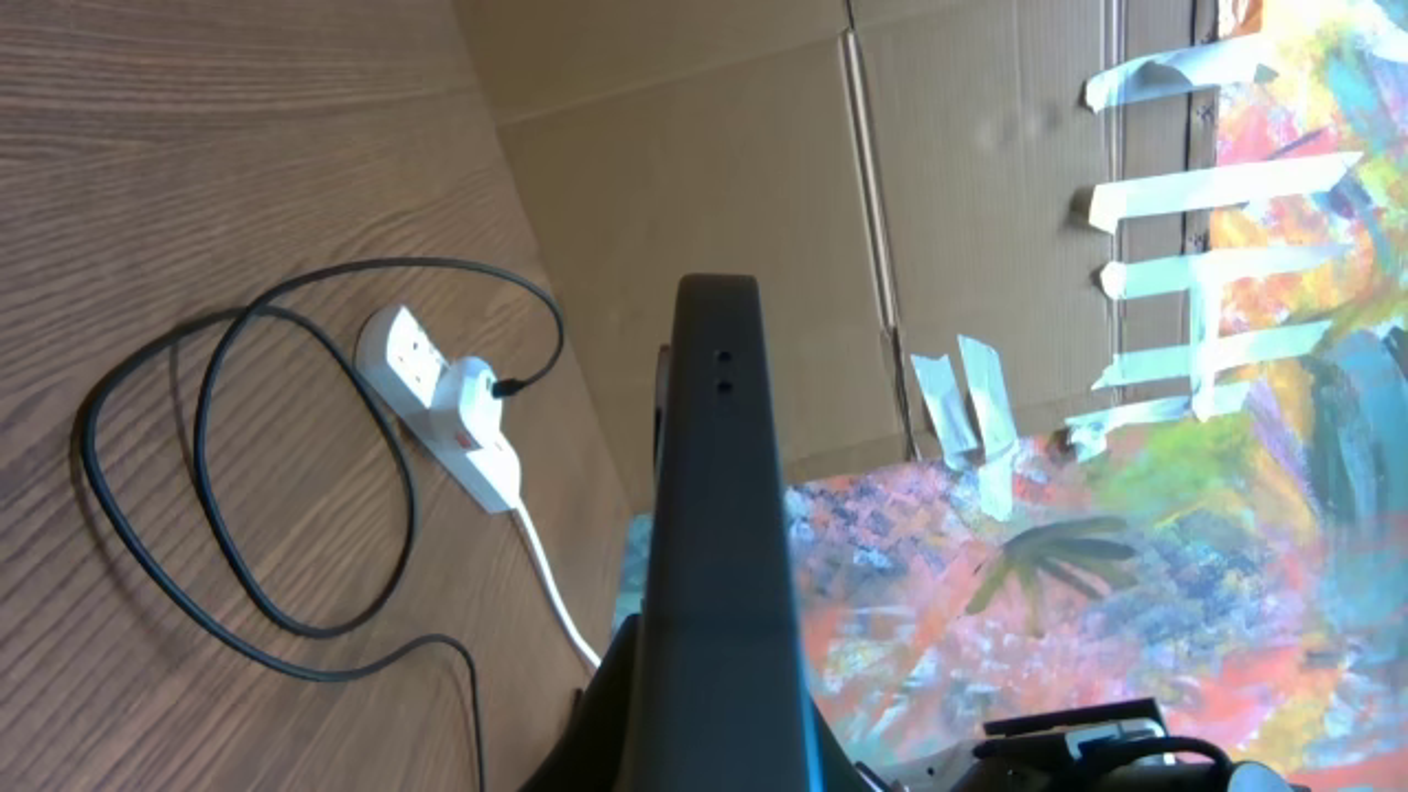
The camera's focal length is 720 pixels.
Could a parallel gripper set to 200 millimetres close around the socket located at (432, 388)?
Yes
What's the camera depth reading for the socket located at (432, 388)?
516 millimetres
